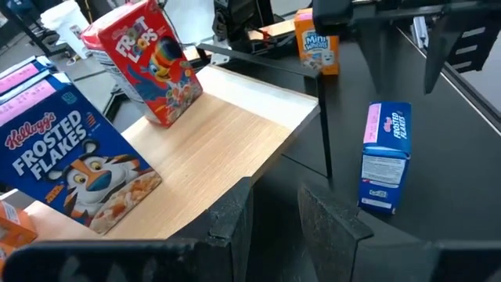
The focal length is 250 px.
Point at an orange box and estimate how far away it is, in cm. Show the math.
Position in the image: (317, 46)
Edge pixels: (298, 44), (338, 39)
Size in the image = sqrt((338 - 298)^2 + (44 - 39)^2) = 40 px
Actual size: about 7.3 cm
Distance from the camera = focal length * actual size / size in the image = 250 * 7.3 / 40 = 45.6 cm
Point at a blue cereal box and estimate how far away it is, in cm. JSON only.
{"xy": [387, 136], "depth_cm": 23.6}
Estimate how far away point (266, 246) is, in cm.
32.5
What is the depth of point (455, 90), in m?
0.408
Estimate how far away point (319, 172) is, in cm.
37.4
